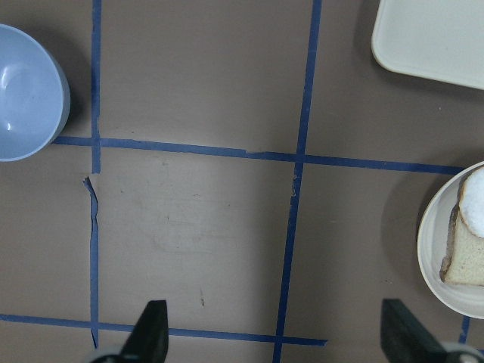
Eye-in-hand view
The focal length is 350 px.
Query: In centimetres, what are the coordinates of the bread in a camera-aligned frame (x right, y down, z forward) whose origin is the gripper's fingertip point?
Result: (24.9, 3.8, 25.7)
